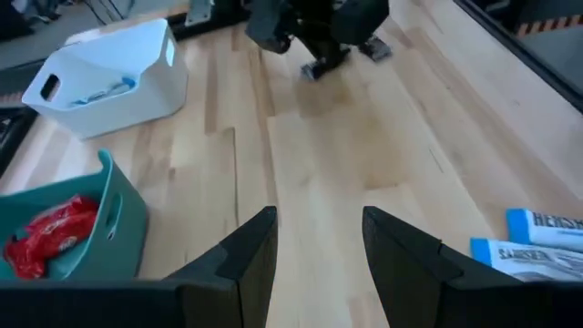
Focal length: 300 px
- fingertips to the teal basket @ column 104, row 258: 9 in.
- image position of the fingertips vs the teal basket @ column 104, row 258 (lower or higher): Higher.
